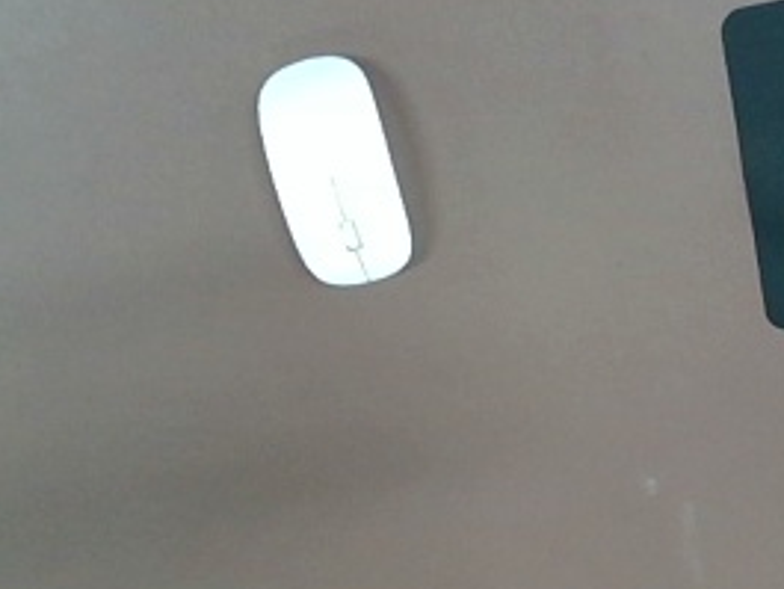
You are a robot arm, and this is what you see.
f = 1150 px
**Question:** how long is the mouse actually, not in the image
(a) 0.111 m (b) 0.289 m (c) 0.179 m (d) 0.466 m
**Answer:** (a) 0.111 m

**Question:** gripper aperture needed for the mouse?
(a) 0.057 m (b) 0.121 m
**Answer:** (a) 0.057 m

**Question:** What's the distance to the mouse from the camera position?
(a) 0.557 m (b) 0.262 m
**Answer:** (a) 0.557 m

